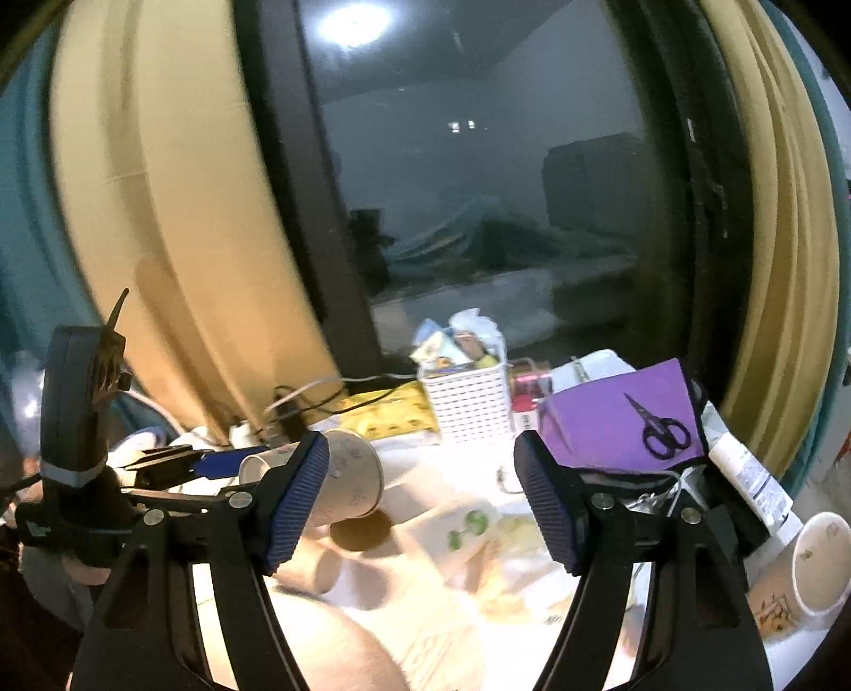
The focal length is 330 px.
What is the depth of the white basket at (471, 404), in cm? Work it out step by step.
Physical span ≈ 9.5 cm
Edge pixels: (434, 411), (508, 386)
Span in the image = sqrt((508 - 434)^2 + (411 - 386)^2) = 78 px
Distance = focal length * physical span / span in the image = 330 * 9.5 / 78 = 40.2 cm
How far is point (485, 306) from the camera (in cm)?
57.7
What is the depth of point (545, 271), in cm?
58.8
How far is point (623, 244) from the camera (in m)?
0.621
